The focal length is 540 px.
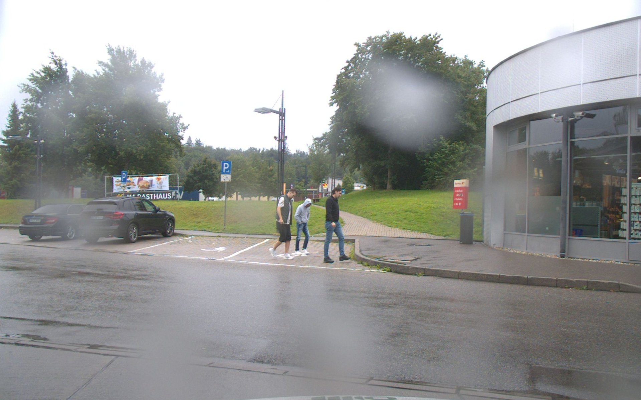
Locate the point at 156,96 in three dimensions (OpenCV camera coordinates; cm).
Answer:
(-1933, -1095, 6145)

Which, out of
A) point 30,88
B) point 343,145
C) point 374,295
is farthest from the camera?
point 30,88

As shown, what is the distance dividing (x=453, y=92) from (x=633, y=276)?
109 ft

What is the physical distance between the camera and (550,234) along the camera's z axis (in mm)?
14569

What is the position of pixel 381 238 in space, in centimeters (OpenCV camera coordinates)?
(194, 140, 1892)

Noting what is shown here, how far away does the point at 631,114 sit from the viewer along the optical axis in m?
12.8

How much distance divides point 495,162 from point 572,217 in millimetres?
3528

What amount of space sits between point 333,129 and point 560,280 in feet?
114

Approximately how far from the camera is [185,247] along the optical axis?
18276 mm

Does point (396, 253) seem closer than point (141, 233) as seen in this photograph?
Yes

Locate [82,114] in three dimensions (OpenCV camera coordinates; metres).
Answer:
(-23.69, -7.70, 52.55)

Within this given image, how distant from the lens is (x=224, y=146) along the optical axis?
991 inches

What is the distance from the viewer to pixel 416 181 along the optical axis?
49394mm

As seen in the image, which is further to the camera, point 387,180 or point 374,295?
point 387,180

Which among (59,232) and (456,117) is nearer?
(59,232)

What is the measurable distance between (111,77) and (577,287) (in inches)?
1999

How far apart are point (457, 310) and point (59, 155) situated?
5248 cm

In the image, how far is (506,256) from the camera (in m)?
13.6

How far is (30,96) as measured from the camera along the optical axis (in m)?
53.6

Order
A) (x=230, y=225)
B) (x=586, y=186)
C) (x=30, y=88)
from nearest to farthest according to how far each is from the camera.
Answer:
(x=586, y=186) → (x=230, y=225) → (x=30, y=88)

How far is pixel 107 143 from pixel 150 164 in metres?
10.5

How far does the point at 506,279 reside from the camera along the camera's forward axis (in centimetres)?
1021

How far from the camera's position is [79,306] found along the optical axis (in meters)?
7.75
